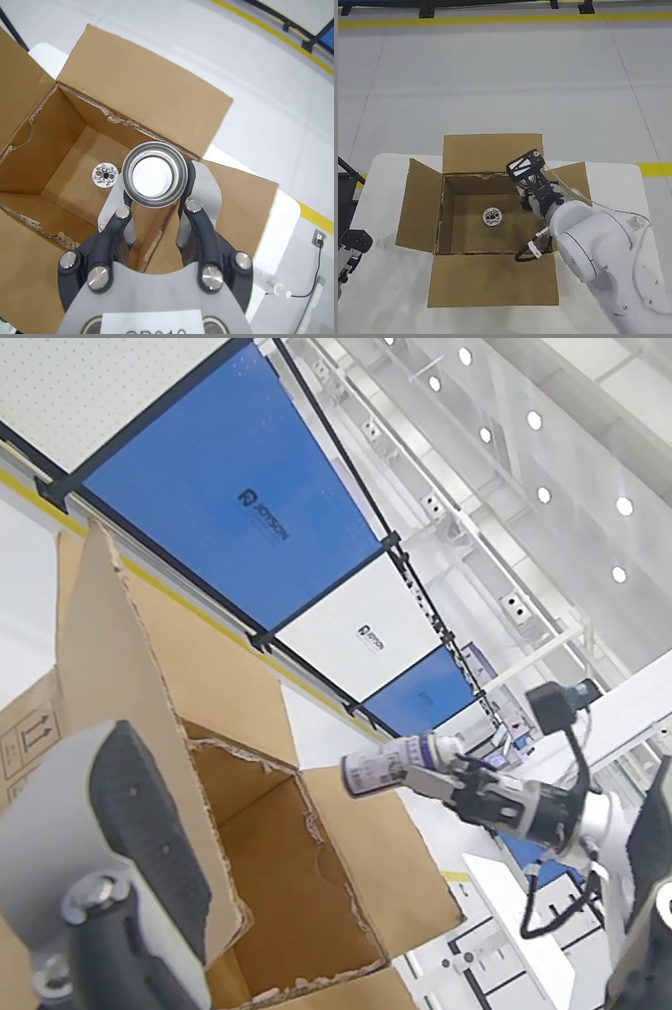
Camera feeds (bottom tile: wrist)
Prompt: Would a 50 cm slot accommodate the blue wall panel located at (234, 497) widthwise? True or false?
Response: false

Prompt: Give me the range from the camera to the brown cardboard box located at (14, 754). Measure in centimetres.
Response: 30 cm

